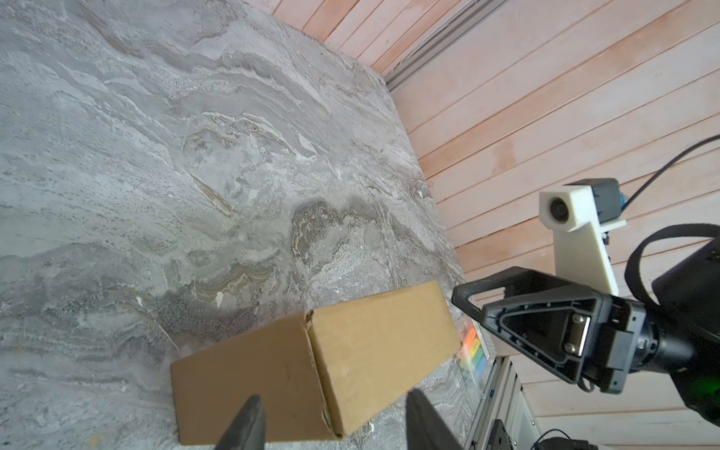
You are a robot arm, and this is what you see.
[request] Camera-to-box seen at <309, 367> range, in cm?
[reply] 13.1
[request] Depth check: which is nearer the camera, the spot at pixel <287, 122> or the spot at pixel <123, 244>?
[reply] spot at pixel <123, 244>
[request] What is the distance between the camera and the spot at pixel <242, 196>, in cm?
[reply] 31.9
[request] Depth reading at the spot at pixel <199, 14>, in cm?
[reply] 36.2
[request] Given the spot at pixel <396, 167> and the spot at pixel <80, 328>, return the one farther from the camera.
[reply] spot at pixel <396, 167>
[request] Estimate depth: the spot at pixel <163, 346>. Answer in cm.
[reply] 21.6
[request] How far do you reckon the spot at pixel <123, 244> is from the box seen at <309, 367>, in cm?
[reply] 18.1
